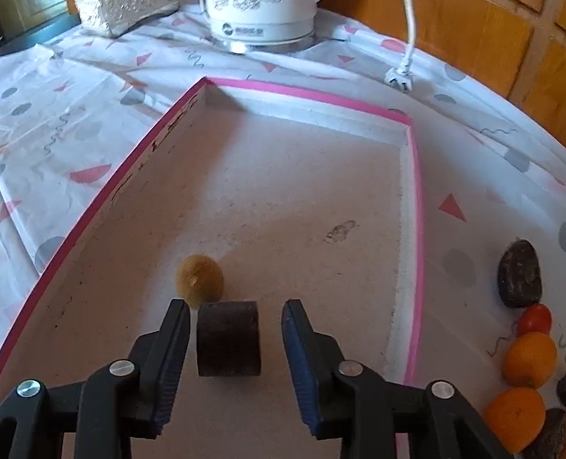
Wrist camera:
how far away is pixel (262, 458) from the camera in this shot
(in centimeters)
12.0 cm
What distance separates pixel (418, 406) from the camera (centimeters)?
6.9 cm
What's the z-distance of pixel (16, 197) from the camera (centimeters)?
19.7 cm
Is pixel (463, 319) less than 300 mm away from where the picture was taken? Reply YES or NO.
YES
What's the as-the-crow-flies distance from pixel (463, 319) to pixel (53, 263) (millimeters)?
249 mm
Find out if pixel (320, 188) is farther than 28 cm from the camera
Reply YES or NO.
NO
